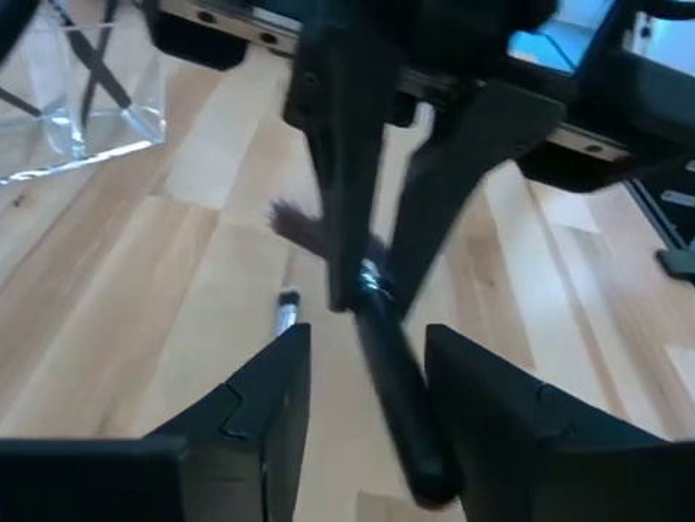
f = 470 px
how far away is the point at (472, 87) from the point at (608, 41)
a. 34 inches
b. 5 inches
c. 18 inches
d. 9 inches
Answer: c
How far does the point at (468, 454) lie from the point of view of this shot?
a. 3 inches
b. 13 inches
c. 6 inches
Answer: a
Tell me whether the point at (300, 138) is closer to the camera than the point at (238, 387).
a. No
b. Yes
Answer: a
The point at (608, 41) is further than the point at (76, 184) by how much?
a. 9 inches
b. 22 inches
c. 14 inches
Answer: a
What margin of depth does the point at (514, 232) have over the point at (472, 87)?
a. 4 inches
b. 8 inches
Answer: b
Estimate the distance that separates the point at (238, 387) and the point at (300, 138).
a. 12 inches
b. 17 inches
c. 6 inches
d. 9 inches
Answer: a
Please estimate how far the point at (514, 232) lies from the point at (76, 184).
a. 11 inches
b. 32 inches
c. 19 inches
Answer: a
